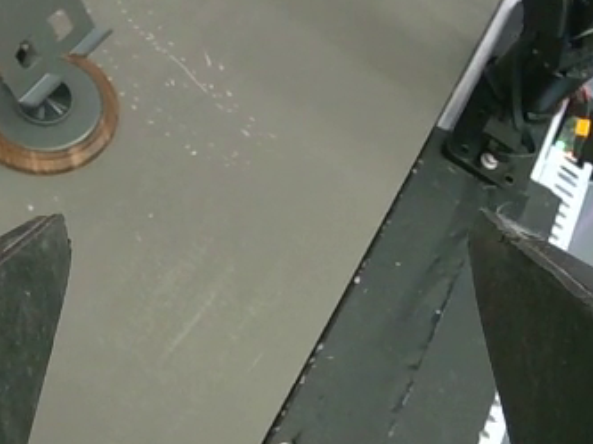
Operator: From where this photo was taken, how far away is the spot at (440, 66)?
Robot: 56.9 centimeters.
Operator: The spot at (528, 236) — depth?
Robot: 12.7 centimeters.
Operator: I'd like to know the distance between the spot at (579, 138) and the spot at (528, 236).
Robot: 50.2 centimeters.
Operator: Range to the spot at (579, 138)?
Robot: 58.5 centimeters.
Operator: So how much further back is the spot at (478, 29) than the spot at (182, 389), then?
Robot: 19.3 centimeters.
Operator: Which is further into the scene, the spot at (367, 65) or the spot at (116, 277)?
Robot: The spot at (367, 65).
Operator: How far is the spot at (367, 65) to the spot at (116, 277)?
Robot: 26.0 centimeters.
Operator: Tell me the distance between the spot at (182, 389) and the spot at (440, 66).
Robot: 33.1 centimeters.
